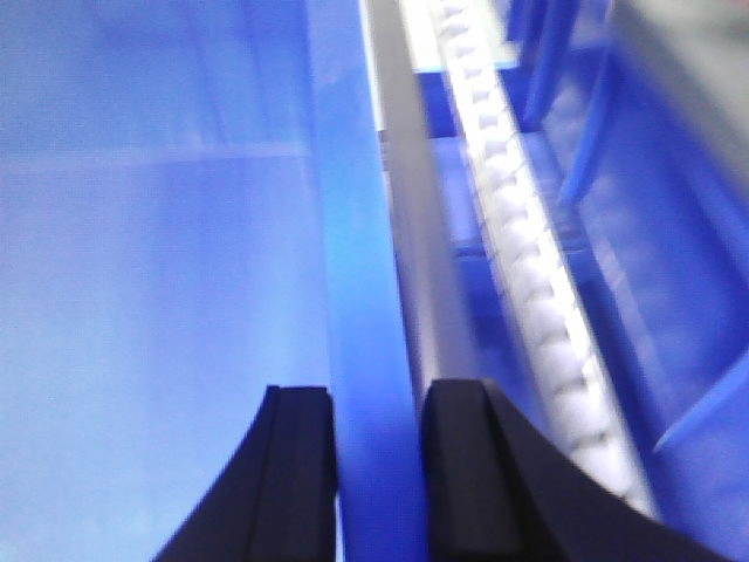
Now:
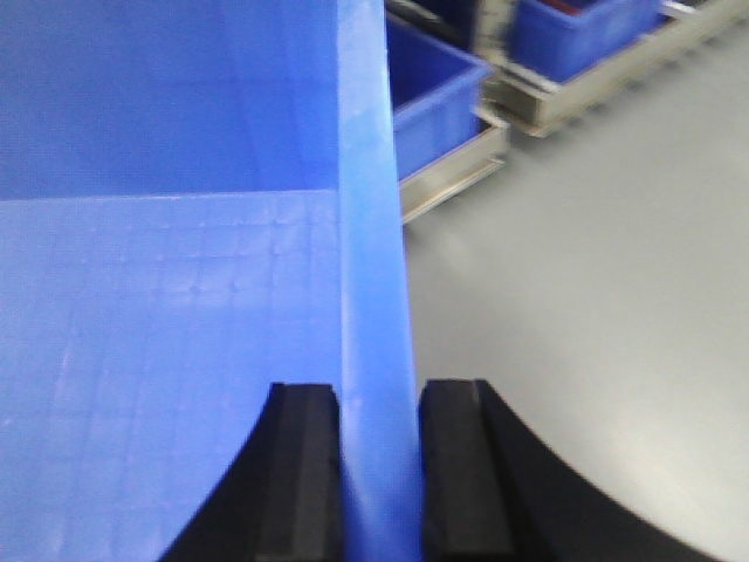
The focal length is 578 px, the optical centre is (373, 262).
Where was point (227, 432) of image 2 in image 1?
[179, 475]
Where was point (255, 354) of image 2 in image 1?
[206, 387]
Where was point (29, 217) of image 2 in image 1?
out of view
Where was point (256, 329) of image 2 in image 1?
[207, 357]
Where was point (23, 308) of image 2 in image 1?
out of view
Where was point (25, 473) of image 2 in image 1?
out of view
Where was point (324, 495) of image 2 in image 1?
on the gripper
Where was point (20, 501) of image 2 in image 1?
out of view
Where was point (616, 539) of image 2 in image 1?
on the gripper
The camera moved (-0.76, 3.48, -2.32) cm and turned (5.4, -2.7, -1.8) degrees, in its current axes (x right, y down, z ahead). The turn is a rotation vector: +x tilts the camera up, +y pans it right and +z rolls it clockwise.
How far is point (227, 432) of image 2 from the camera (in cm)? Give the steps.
Match in image 1: (179, 475)
Lens distortion: small
Without the rotation = (179, 475) rotated by (-5.4, 2.7, 1.8) degrees = (194, 529)
Shift in y = 529 - 432 = 97 px
Pixels from centre = 529 - 262 = 267 px
Depth = (focal length × move down - pixels from centre × move ahead) / shift = (578 × 3.48 - 267 × (-2.32)) / 97 = (2011.44 - (-619.44)) / 97 = 2630.88 / 97 = 27.1 cm
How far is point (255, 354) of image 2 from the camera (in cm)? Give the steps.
Match in image 1: (206, 387)
Lens distortion: small
Without the rotation = (206, 387) rotated by (-5.4, 2.7, 1.8) degrees = (227, 438)
Shift in y = 438 - 354 = 84 px
Pixels from centre = 438 - 262 = 176 px
Depth = (focal length × move down - pixels from centre × move ahead) / shift = (578 × 3.48 - 176 × (-2.32)) / 84 = (2011.44 - (-408.32)) / 84 = 2419.76 / 84 = 28.8 cm
